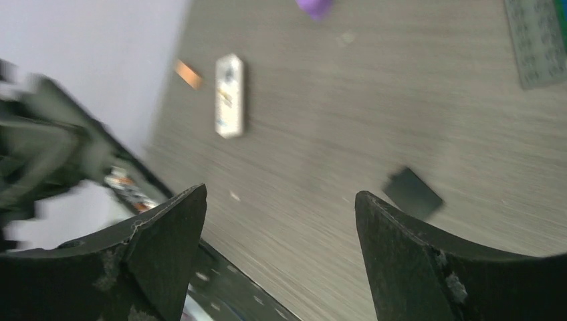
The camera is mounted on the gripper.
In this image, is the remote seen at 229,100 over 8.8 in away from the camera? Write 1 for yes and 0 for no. 1
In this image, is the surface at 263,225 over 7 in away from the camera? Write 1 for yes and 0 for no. 1
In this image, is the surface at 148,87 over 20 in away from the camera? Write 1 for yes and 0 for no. 1
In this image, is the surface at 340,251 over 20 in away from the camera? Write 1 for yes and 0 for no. 0
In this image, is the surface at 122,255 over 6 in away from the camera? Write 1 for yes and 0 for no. 0
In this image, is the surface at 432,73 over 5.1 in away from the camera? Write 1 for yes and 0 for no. 1
